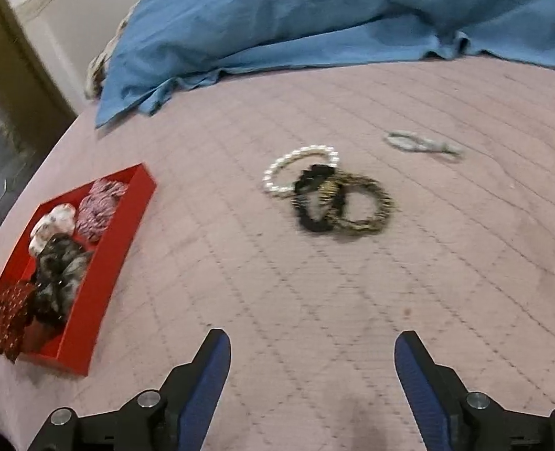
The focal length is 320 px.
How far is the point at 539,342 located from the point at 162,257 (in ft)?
0.980

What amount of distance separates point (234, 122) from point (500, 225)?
333 millimetres

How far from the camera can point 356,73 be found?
0.402 metres

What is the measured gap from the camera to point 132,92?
613mm

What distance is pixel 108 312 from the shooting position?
25.7cm

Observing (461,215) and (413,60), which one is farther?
(413,60)

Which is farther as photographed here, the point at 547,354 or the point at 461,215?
the point at 461,215

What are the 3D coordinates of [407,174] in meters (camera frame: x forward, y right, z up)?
(0.252, 0.108, 0.044)

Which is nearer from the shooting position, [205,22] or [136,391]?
[136,391]

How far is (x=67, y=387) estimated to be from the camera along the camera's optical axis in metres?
0.215

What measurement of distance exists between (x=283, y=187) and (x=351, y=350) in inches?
6.14

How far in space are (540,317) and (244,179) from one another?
27.7 cm

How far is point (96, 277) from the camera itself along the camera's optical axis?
255 millimetres

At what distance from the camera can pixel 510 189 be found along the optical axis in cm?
20.5

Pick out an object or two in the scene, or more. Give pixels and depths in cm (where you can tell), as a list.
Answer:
- pink quilted bed (475, 256): 18.4 cm
- speckled gold-and-black bangle (362, 208)
- pearl bracelet (298, 166)
- red tray (107, 271): 27.0 cm
- black ring (314, 199)

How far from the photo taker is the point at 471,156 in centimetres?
24.1

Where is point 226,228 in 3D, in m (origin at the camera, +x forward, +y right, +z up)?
(0.278, -0.045, -0.002)

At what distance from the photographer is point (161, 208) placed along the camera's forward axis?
0.333m
